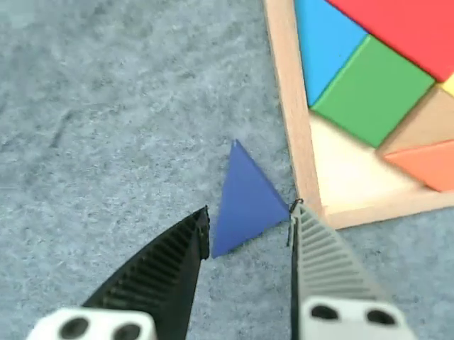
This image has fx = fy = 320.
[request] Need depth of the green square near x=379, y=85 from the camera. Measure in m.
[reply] 0.128 meters
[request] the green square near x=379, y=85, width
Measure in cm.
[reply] 3.3 centimeters
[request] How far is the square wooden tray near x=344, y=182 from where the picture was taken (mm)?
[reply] 153 millimeters
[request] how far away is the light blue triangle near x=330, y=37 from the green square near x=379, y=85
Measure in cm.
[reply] 2.8 centimeters
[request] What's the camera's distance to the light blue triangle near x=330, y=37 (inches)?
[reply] 4.8 inches
